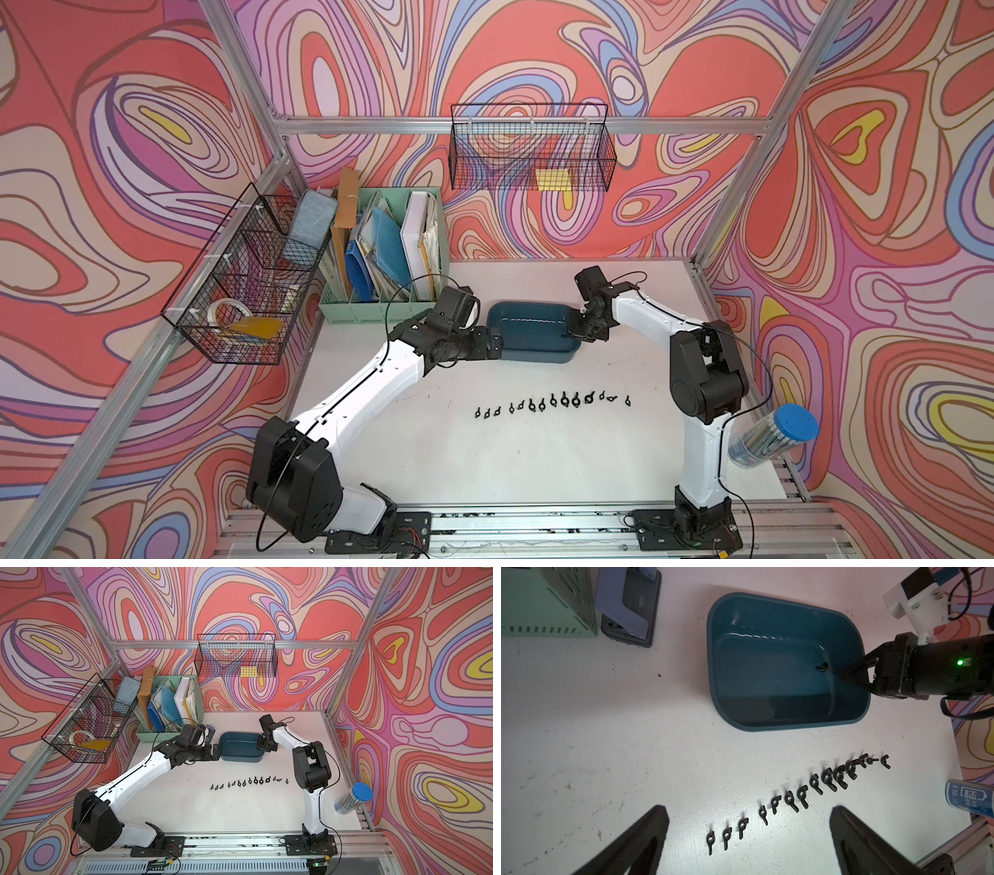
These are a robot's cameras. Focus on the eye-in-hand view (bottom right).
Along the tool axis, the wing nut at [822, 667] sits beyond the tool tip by 26.5 cm.
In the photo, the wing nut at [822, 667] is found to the right of the gripper.
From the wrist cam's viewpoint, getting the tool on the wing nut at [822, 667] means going up.
